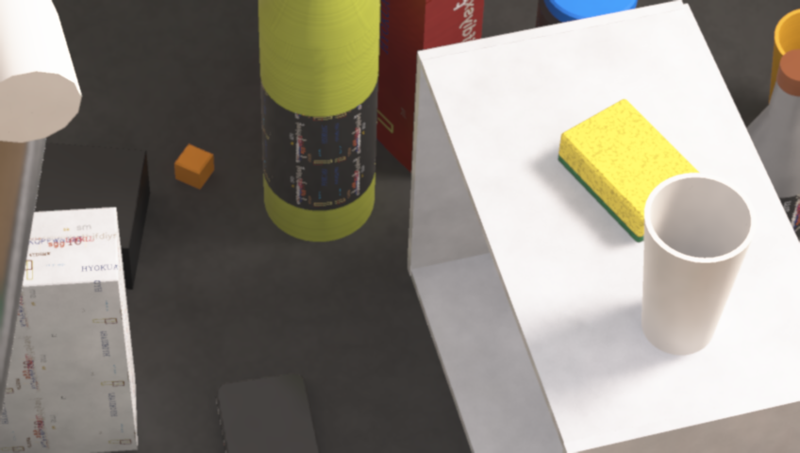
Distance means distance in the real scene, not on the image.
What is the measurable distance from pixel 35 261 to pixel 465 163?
0.296m

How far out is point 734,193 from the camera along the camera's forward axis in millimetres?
1487

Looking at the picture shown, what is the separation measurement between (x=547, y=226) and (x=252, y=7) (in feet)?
1.764

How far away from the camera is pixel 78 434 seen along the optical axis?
177.1 cm

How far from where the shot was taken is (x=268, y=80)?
5.871ft

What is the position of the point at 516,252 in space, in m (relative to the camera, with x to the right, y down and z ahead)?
(0.076, 0.017, 1.595)

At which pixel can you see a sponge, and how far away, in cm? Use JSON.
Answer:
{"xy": [621, 161], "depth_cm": 160.6}

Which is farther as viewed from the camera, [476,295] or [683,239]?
[476,295]

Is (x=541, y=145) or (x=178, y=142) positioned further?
(x=178, y=142)

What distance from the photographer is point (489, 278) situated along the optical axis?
1888 mm

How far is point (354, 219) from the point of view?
1.909 meters

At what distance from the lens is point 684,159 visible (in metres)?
1.609

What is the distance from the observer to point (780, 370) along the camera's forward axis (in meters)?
1.544

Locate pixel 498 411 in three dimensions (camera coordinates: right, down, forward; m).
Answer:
(0.074, 0.138, 1.815)

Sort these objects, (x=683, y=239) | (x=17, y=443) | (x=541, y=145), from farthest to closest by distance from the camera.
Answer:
(x=17, y=443), (x=541, y=145), (x=683, y=239)

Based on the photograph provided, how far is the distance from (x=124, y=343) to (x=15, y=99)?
1.633 feet

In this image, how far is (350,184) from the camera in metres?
1.868

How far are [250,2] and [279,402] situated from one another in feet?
1.342
